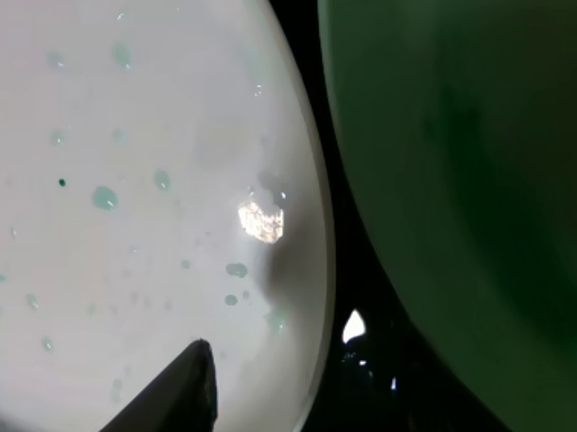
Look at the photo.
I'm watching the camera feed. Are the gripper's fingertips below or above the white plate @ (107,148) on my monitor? below
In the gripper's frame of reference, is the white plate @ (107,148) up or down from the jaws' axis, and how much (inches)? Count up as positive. 1.5
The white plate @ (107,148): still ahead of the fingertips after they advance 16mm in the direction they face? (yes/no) yes
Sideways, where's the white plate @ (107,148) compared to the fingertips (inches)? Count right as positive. -1.6
